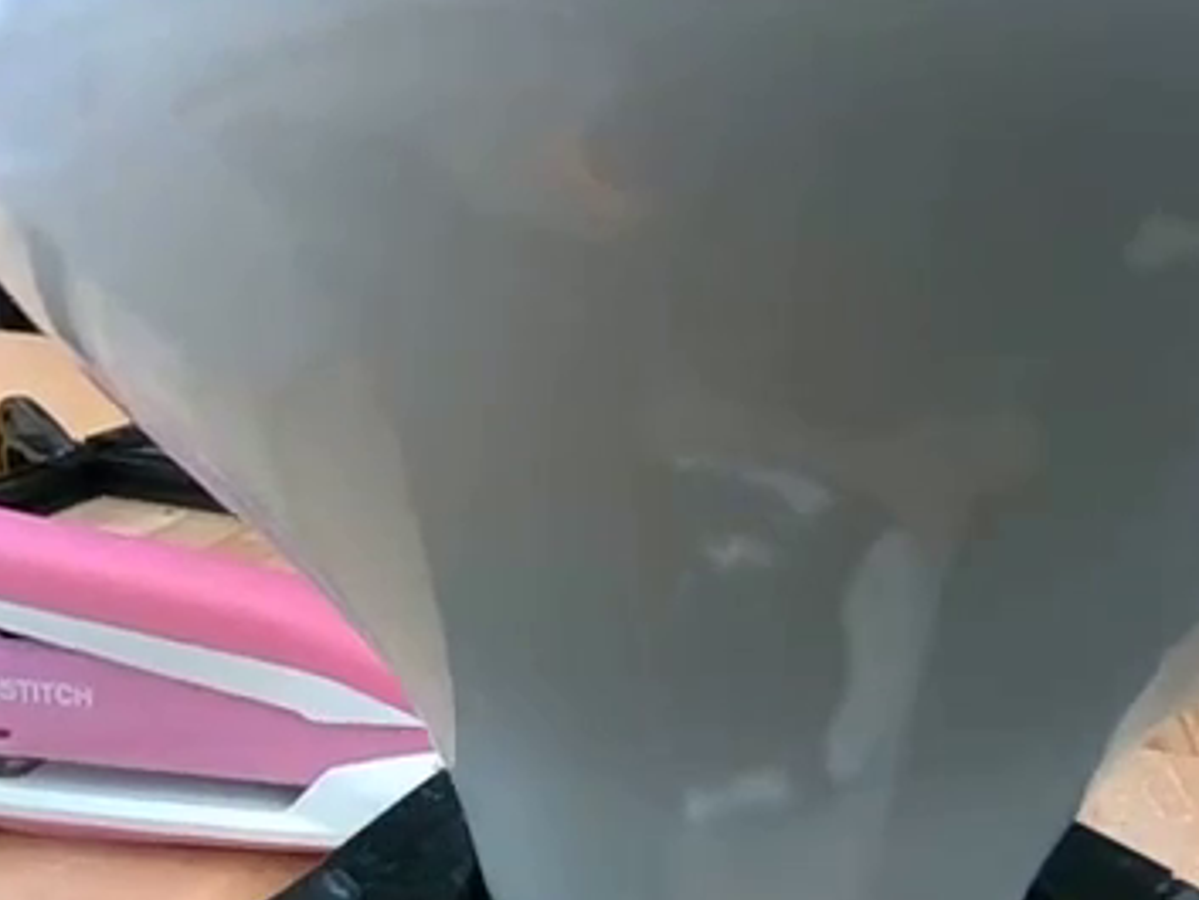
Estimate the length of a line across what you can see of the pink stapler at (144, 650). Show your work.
Real size ≈ 7.0 cm
Opposite edges: (130, 836), (153, 541)
Apparent size = √((153 − 130)² + (836 − 541)²) = 296 px
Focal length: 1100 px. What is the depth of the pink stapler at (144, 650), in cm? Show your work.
Depth = focal length × real size ÷ apparent size = 1100 × 7.0 ÷ 296 = 26.0 cm
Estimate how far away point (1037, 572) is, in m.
0.057
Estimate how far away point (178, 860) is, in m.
0.265
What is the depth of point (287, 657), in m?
0.247
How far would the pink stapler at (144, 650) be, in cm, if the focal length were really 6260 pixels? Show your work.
Depth = focal length × real size ÷ apparent size = 6260 × 7.0 ÷ 296 = 148.0 cm
